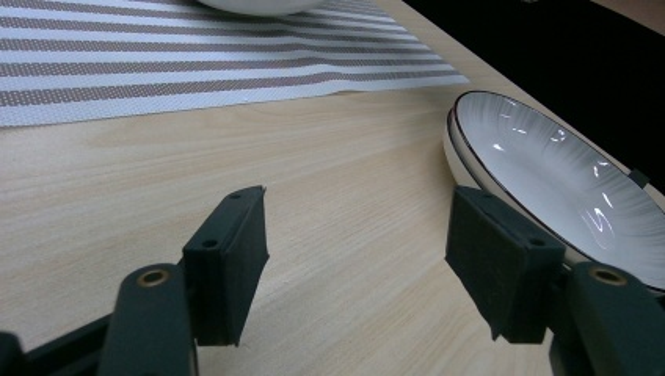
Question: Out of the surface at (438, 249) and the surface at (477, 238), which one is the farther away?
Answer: surface at (438, 249)

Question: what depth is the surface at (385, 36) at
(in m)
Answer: 0.404

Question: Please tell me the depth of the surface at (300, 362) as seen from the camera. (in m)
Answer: 0.127

